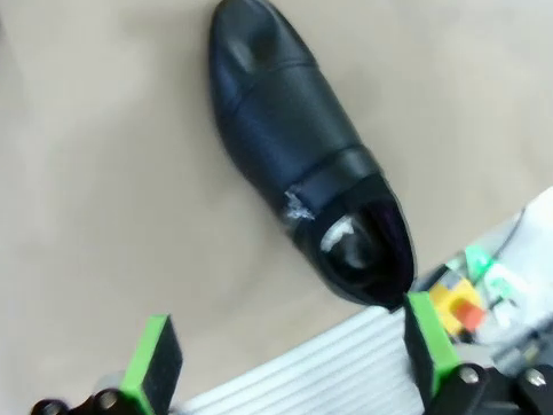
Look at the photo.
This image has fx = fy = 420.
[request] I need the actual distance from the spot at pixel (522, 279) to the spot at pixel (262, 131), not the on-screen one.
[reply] 0.533 meters or so.
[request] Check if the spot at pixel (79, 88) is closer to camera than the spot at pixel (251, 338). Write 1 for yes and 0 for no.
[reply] 1
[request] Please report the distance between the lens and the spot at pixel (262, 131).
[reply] The spot at pixel (262, 131) sits about 0.282 meters away.
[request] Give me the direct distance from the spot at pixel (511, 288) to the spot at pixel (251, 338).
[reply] The distance is about 0.471 meters.
